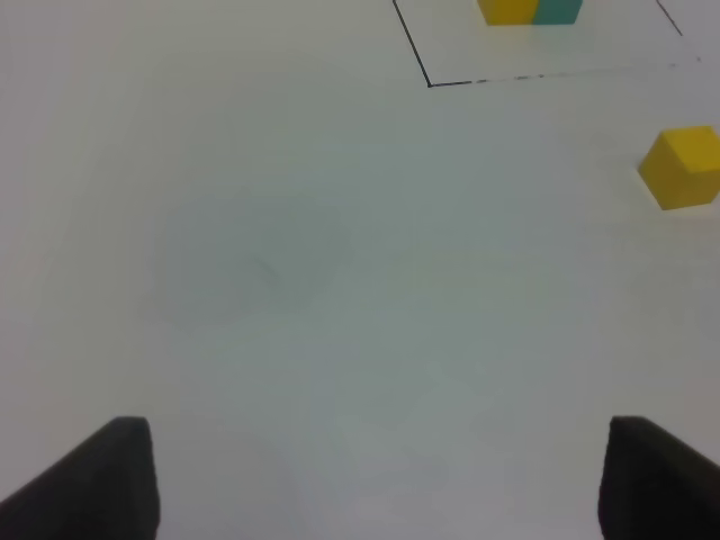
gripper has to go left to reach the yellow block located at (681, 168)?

No

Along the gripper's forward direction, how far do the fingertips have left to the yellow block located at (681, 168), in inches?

12.9

